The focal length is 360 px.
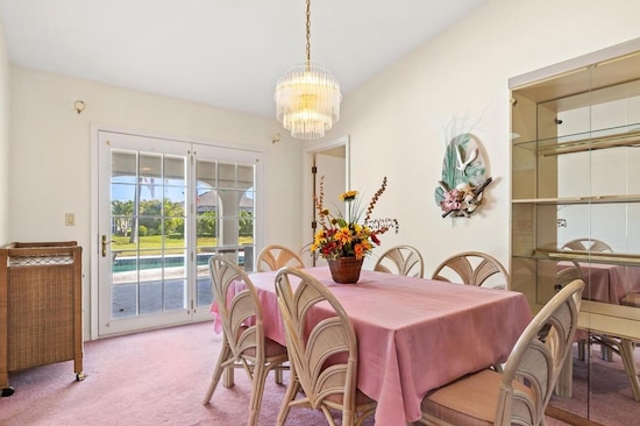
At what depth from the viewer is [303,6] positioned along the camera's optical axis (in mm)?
2844

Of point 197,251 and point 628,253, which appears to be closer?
point 628,253

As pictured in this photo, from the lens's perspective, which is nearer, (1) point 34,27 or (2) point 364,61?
(1) point 34,27

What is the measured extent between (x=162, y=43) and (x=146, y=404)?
2774 millimetres

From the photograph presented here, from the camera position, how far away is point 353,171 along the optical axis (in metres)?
4.20

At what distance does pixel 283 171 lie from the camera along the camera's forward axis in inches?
187

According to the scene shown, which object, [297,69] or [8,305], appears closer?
[8,305]

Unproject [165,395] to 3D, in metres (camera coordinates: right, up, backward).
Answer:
(-1.03, -1.22, -2.34)

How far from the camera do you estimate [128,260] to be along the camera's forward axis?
3616mm

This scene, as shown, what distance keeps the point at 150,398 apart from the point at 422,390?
6.06ft

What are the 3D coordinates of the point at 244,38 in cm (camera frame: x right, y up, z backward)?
(-65, 149, -316)

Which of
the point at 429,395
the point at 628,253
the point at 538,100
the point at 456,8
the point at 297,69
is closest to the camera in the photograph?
the point at 429,395

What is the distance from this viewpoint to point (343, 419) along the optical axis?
4.63 feet

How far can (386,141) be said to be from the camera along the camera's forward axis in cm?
381

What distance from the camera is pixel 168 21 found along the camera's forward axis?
281 centimetres

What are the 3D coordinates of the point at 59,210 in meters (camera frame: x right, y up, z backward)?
(-2.39, 0.02, -3.25)

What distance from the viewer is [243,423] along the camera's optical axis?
2027 millimetres

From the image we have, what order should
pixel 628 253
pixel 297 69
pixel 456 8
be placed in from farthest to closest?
1. pixel 297 69
2. pixel 456 8
3. pixel 628 253

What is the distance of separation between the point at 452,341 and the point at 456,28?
110 inches

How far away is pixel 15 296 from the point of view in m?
2.33

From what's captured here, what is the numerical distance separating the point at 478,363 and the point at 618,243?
1288mm

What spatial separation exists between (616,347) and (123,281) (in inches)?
157

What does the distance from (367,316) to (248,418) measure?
107 cm
